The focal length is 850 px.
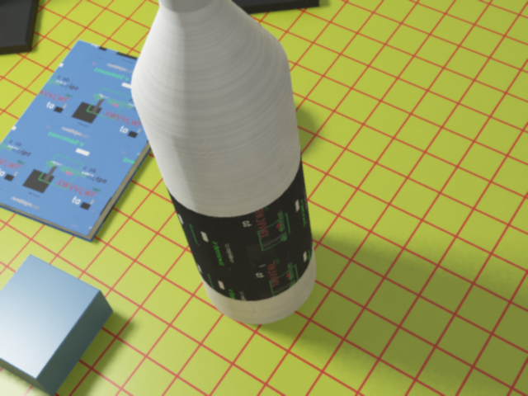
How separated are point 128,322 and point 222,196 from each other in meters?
0.204

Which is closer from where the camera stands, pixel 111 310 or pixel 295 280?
pixel 295 280

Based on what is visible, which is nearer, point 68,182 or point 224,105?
point 224,105

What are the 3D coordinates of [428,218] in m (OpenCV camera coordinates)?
(0.130, 0.016, 0.668)

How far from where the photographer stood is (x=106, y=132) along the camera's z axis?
2.419 feet

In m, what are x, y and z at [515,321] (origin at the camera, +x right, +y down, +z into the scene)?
(0.182, 0.089, 0.613)

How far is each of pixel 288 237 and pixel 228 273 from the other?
1.99 inches

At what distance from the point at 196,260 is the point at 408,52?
0.304 m

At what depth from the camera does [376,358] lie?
61.0cm

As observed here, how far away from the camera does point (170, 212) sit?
0.698m

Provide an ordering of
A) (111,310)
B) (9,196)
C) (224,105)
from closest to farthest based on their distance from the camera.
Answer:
(224,105) → (111,310) → (9,196)

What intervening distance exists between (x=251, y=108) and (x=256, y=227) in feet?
0.342

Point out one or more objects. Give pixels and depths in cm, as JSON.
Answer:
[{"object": "book", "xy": [75, 143], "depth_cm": 73.4}]

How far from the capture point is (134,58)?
0.781m

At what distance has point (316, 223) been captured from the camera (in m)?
0.677

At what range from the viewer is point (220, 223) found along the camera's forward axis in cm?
51.3

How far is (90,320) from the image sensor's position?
24.70 inches

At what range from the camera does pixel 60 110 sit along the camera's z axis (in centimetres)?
75.7
